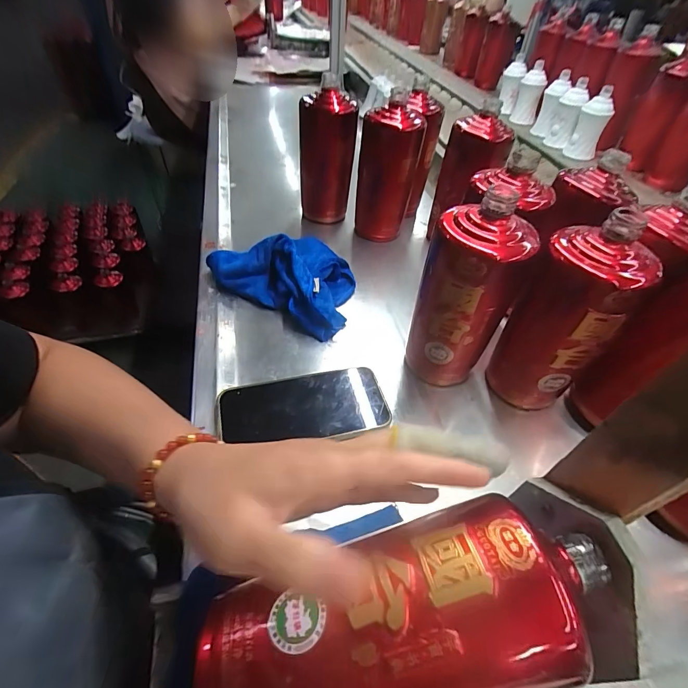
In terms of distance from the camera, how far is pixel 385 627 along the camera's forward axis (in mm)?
161

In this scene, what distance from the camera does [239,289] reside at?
1.568 ft

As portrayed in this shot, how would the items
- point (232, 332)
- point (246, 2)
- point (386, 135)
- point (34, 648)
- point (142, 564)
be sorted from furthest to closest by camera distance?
point (246, 2) > point (386, 135) > point (232, 332) > point (142, 564) > point (34, 648)

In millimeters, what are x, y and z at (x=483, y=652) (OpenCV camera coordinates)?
(59, 131, 160)

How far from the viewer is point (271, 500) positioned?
173mm

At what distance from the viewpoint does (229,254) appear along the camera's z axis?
0.485m

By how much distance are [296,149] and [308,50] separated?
30.9 centimetres

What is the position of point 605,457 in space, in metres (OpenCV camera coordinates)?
(0.136, 0.059, 0.196)

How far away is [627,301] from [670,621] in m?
0.236

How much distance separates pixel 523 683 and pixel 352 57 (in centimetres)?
154.3

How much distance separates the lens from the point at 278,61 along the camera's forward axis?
1195mm

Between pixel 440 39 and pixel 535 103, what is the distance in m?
0.742

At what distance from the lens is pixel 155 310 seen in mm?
1344

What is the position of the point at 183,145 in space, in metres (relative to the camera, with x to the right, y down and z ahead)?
(-0.557, -0.688, 1.311)

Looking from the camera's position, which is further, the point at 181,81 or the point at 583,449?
the point at 181,81

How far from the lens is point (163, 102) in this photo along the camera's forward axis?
1257 mm

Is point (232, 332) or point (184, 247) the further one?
point (184, 247)

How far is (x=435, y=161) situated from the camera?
0.795 metres

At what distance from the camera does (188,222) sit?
186.0 cm

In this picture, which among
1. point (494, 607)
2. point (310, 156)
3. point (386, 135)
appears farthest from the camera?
point (310, 156)

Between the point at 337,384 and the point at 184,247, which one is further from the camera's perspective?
the point at 184,247

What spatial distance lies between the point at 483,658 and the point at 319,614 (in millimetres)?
72

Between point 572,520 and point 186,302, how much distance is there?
1.423 m
